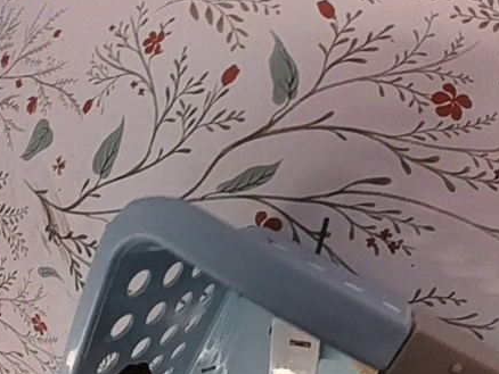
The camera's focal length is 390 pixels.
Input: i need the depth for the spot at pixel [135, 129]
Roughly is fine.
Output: 18 cm.
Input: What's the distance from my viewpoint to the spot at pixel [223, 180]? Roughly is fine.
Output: 16 cm.
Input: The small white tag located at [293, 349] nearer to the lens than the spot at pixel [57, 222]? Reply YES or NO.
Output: YES.
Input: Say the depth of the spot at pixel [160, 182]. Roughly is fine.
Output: 18 cm.
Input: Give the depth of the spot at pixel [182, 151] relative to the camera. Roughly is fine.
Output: 17 cm.
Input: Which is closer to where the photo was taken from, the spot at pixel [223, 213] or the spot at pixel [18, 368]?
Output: The spot at pixel [223, 213].
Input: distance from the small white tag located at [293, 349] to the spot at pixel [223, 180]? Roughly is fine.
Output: 8 cm.
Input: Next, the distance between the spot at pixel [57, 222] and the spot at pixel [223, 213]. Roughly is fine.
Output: 11 cm.
